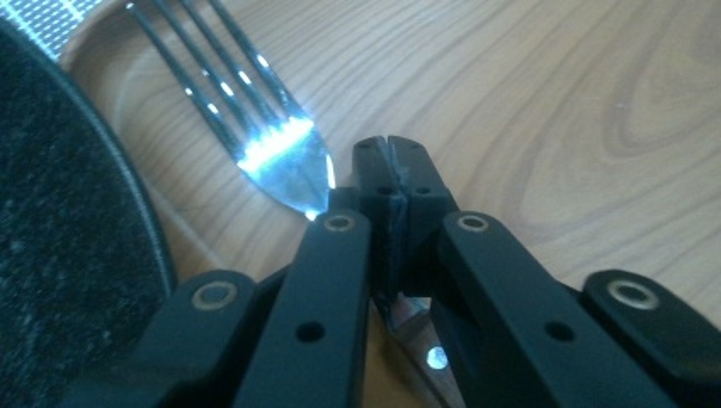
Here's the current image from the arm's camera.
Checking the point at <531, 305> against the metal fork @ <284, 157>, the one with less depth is the point at <531, 305>.
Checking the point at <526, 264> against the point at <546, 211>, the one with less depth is the point at <526, 264>.
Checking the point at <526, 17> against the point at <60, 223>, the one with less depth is the point at <60, 223>.
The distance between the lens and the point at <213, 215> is 10 cm.
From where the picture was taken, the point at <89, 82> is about 10 cm away.
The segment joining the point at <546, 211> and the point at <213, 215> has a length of 10 cm.
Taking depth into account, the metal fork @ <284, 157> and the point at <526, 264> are 7 cm apart.
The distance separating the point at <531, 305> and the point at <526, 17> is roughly 10 cm.
